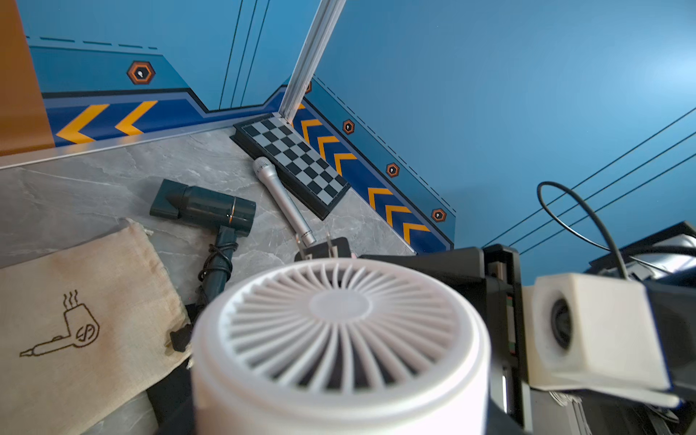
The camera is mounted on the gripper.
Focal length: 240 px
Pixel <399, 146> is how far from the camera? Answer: Depth: 29.4in.
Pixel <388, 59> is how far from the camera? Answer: Depth: 26.4in.
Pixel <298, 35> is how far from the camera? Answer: Depth: 27.1in.
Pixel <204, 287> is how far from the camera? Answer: Depth: 14.3in.
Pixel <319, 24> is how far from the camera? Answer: Depth: 27.2in.
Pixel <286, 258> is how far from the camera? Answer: Depth: 20.1in.
